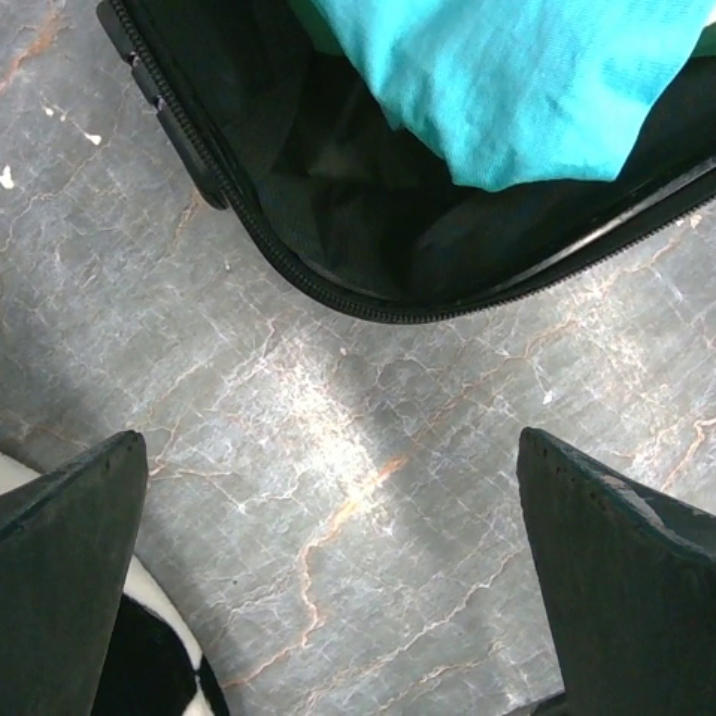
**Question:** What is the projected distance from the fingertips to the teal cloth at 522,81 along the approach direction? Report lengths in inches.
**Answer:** Something like 4.1in.

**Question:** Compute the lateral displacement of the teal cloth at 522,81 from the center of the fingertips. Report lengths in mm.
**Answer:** About 58mm to the right.

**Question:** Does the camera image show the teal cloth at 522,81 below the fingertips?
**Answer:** No.

